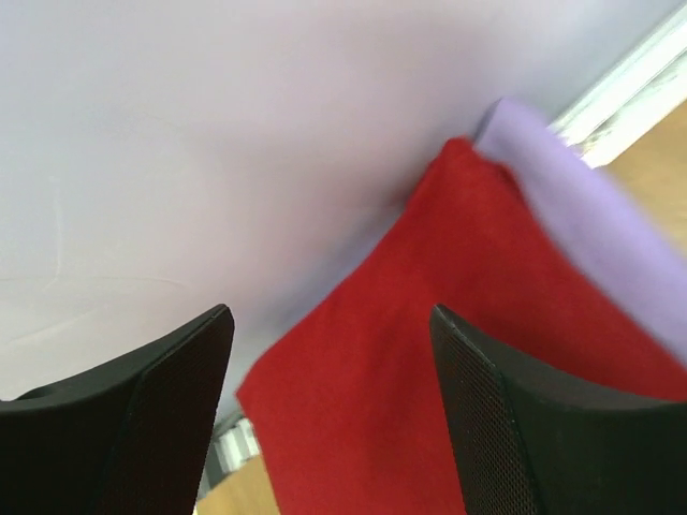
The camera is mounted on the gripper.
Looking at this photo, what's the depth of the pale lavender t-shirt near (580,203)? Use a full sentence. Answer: The pale lavender t-shirt near (580,203) lies at roughly 6.8 inches from the camera.
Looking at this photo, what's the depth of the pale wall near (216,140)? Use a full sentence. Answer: The pale wall near (216,140) lies at roughly 6.1 inches from the camera.
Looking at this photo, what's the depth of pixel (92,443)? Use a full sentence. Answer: Pixel (92,443) lies at roughly 2.7 inches from the camera.
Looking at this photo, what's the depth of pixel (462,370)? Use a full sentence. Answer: Pixel (462,370) lies at roughly 4.4 inches from the camera.
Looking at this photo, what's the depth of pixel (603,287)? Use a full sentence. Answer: Pixel (603,287) lies at roughly 6.5 inches from the camera.
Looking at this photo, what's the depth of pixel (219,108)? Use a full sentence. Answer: Pixel (219,108) lies at roughly 5.8 inches from the camera.
